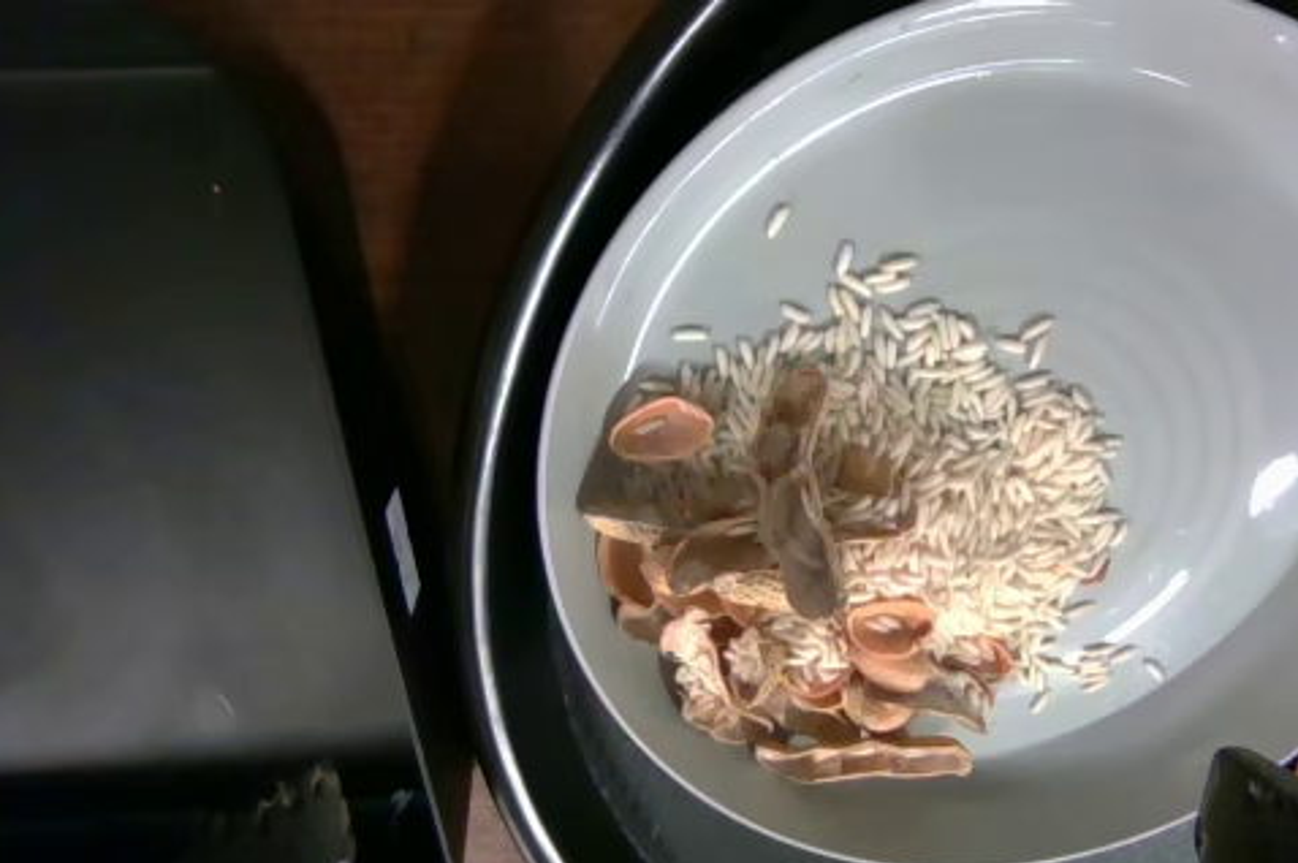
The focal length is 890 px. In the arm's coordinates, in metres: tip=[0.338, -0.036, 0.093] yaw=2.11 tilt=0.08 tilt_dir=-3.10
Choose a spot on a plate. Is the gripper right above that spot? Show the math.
Plate: at (1150, 172)
Where the gripper would land: (762, 511)
Error right in the image ~ 0.073 m
Error up in the image ~ 0.061 m
Image right, in the arm's axes = (cos(yaw), sin(yaw)) = (cos(2.11), sin(2.11)) = (-0.513, 0.858)
Image up, in the arm's axes = (-sin(yaw), cos(yaw)) = (-0.858, -0.513)
Move = error right * image right + error up * image up = 0.073 * (-0.513, 0.858) + 0.061 * (-0.858, -0.513) = (-0.090, 0.031) m
Target = tip + move = (0.338, -0.036) + (-0.090, 0.031) = (0.248, -0.005) m
Length of the move = sqrt((-0.090)**2 + 0.031**2) = 0.095 m
Lined up (within 0.02 m)? 0.095 >= 0.02, so no
